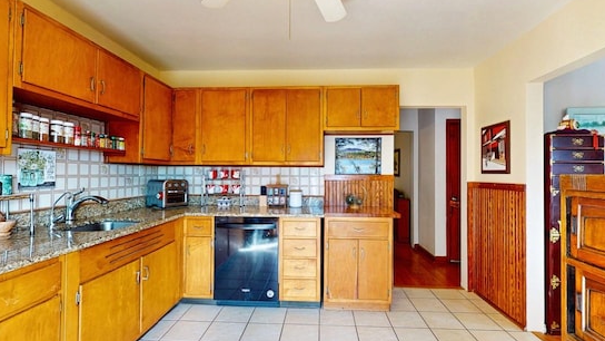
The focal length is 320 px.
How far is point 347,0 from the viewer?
2.14 meters

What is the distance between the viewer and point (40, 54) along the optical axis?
6.02 feet

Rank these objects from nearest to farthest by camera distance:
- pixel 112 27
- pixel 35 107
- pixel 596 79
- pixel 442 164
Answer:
pixel 35 107, pixel 112 27, pixel 596 79, pixel 442 164

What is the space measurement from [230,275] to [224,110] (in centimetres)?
166

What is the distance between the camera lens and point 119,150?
282cm

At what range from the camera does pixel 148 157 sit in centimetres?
298

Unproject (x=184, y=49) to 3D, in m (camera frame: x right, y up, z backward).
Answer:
(-1.14, 1.16, -3.08)

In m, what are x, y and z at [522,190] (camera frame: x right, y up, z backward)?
(1.82, -0.16, -2.60)

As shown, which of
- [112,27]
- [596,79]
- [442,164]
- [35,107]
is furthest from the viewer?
[442,164]

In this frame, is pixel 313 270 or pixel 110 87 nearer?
pixel 110 87

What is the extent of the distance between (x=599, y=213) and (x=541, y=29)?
2.01 meters

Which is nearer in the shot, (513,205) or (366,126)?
(513,205)

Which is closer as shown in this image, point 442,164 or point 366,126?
point 366,126

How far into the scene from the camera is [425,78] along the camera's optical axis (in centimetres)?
350

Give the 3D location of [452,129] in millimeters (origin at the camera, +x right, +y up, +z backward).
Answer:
(2209, 599, -4638)

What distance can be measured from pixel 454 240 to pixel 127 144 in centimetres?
436

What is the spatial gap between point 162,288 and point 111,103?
154cm

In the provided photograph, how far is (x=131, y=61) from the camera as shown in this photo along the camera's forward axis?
3.24 m

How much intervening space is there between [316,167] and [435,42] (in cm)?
172

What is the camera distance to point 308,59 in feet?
10.8

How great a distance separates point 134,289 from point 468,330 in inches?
103

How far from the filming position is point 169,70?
3.75 metres

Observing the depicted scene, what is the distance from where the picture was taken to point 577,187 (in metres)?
1.15
